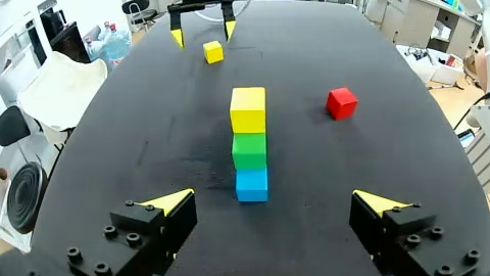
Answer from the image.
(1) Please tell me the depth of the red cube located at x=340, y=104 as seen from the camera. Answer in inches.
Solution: 11.0 inches
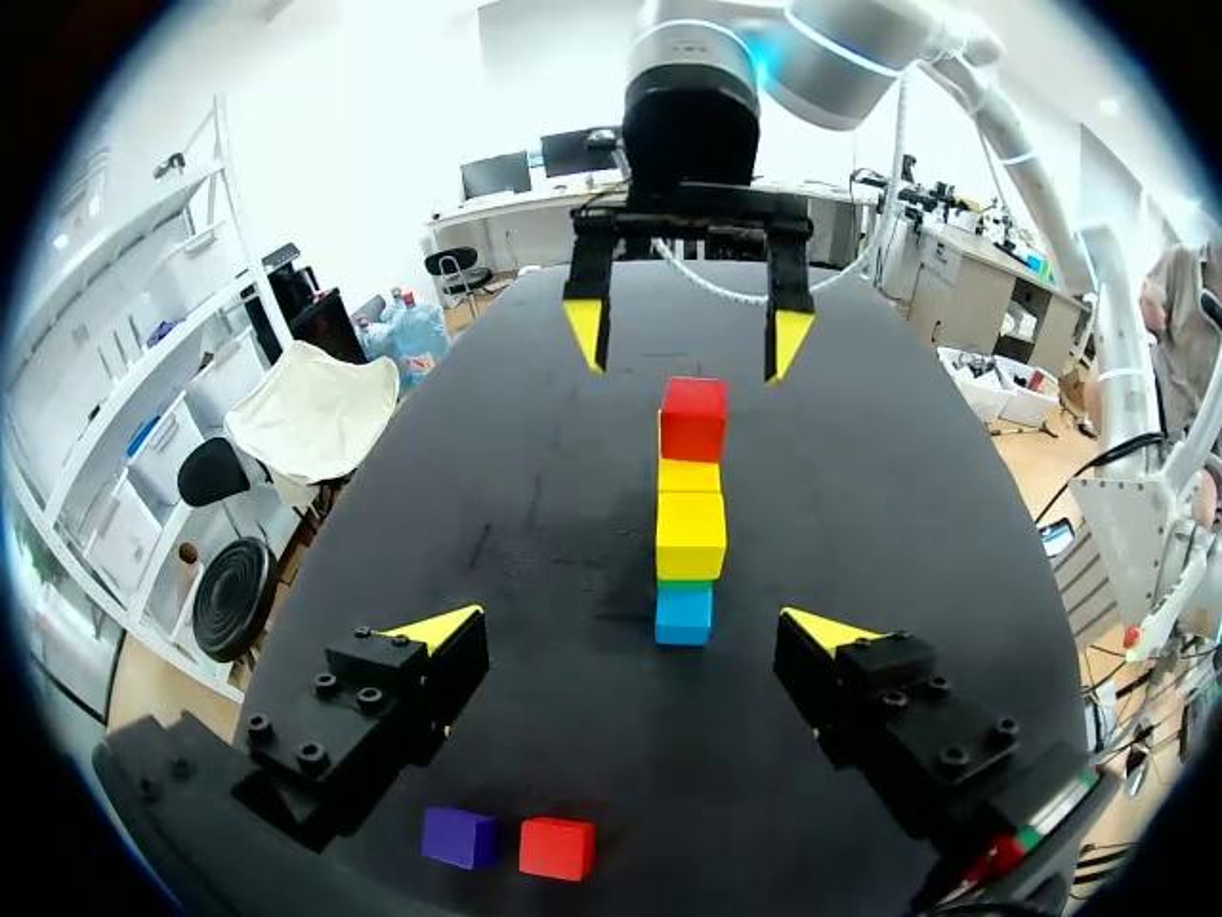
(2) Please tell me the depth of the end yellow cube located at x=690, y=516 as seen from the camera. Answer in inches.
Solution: 7.1 inches
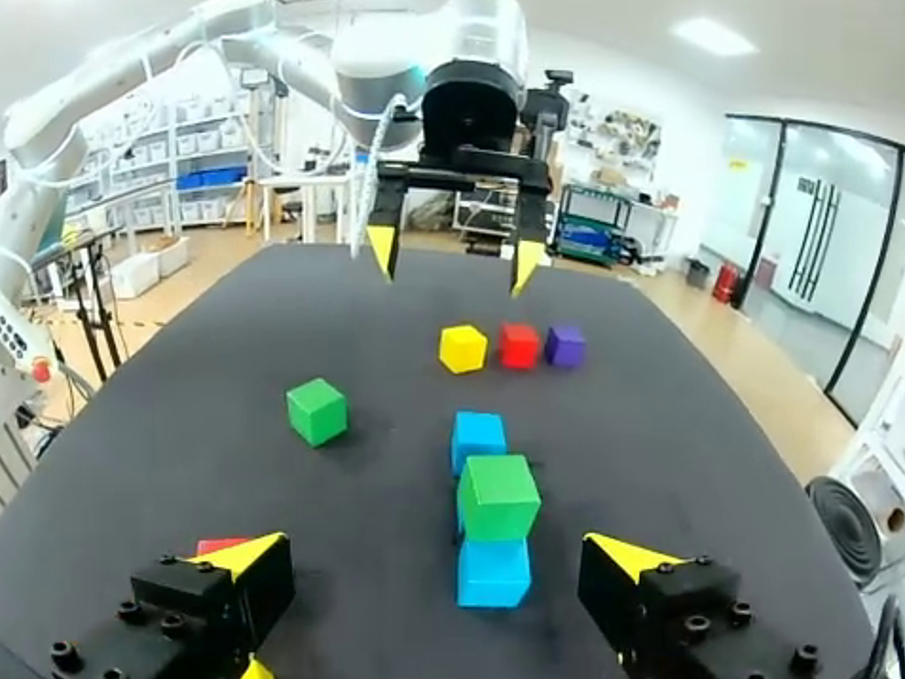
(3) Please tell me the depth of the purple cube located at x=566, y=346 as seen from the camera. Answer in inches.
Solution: 14.9 inches
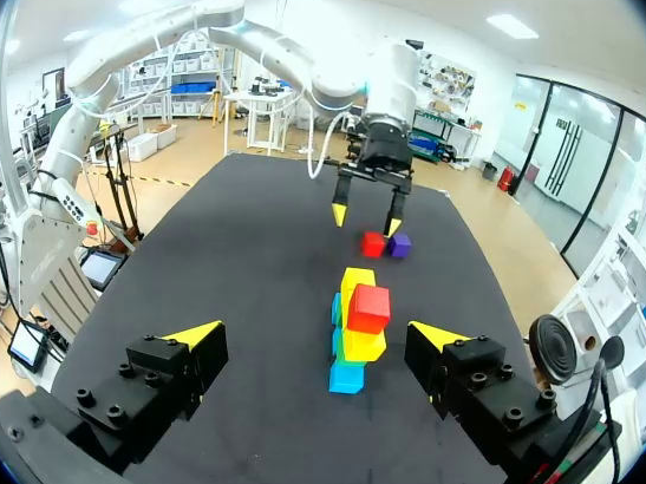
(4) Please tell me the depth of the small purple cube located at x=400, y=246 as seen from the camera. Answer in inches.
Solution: 16.5 inches
